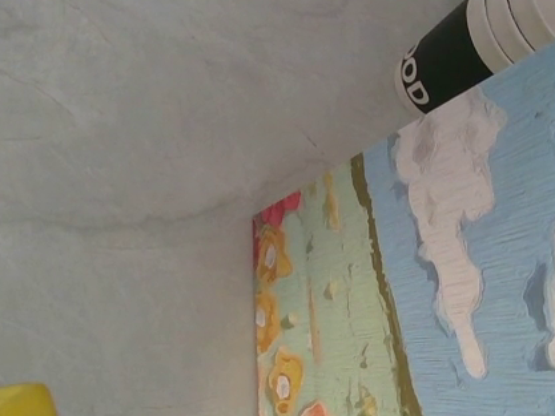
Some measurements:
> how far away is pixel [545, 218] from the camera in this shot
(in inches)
6.0
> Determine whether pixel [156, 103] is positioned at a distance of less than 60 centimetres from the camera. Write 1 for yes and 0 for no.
1
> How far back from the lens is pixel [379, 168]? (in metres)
0.232
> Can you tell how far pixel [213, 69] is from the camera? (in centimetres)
36.0
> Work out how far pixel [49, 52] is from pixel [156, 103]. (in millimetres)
65
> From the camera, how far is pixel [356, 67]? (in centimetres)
42.0
